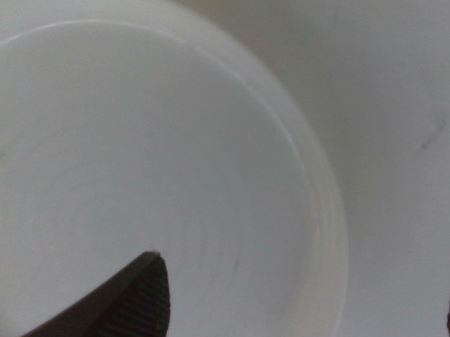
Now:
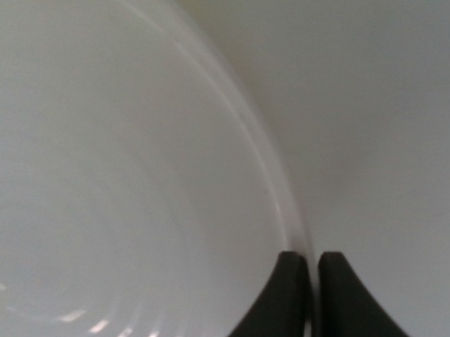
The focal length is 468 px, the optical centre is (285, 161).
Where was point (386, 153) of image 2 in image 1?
[328, 120]
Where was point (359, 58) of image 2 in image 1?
[303, 34]
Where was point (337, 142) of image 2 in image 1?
[285, 110]
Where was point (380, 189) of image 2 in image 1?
[323, 152]
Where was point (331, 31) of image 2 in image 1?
[277, 9]
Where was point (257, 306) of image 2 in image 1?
on the gripper
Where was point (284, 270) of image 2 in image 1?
on the gripper
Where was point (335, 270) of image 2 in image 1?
on the gripper
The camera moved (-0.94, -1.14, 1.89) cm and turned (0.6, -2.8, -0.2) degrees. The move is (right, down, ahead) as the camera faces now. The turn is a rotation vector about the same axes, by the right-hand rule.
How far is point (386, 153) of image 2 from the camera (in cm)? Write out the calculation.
In image 1: (328, 120)
Lens distortion: small
With the camera's turn undone = (328, 120) rotated by (-0.6, 2.8, 0.2) degrees = (351, 125)
Shift in x = 351 - 386 = -35 px
Pixels from centre = 351 - 285 = 66 px
Depth = (focal length × move right - pixels from centre × move ahead) / shift = (468 × (-0.94) - 66 × 1.89) / (-35) = (-439.92 - 124.74) / (-35) = -564.66 / (-35) = 16.1 cm
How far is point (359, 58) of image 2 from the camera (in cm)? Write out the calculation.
In image 1: (303, 34)
Lens distortion: small
With the camera's turn undone = (303, 34) rotated by (-0.6, 2.8, 0.2) degrees = (326, 39)
Shift in x = 326 - 359 = -33 px
Pixels from centre = 326 - 285 = 41 px
Depth = (focal length × move right - pixels from centre × move ahead) / shift = (468 × (-0.94) - 41 × 1.89) / (-33) = (-439.92 - 77.49) / (-33) = -517.41 / (-33) = 15.7 cm
